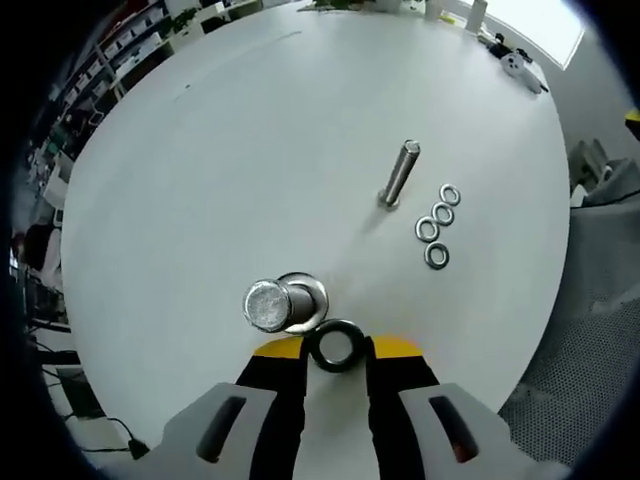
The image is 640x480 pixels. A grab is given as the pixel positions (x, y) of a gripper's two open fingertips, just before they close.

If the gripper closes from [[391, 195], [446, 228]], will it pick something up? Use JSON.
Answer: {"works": false, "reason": "finger_hits_object"}

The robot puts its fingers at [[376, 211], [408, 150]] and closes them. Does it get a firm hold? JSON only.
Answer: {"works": true}

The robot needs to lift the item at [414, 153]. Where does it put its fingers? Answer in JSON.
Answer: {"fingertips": [[389, 163], [408, 195]]}

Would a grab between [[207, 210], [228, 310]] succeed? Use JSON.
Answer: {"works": false, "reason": "misses"}

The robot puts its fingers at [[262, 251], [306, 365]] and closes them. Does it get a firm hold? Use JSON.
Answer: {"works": true}

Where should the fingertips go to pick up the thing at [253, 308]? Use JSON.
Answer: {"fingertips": [[284, 263], [292, 347]]}

